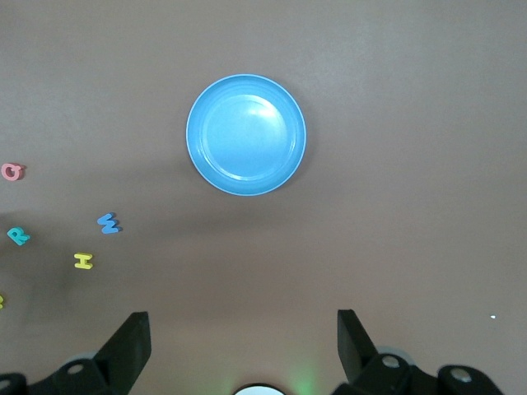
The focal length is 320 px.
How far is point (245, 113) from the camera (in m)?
0.530
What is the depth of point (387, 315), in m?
0.624
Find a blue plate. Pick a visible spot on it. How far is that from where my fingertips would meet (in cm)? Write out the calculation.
Where the fingertips would meet: pixel (244, 314), depth ≈ 16.4 cm
Blue plate: pixel (245, 135), depth ≈ 54.0 cm
Ahead = object depth - fingertip depth = 54.0 - 16.4 = 37.6 cm
Right of the fingertips ≈ -2.2 cm
Down from the fingertips ≈ -16.7 cm
Total distance = sqrt(ahead^2 + right^2 + down^2) = sqrt(37.6^2 + (-2.2)^2 + (-16.7)^2) = 41.2 cm
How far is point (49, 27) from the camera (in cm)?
51.6
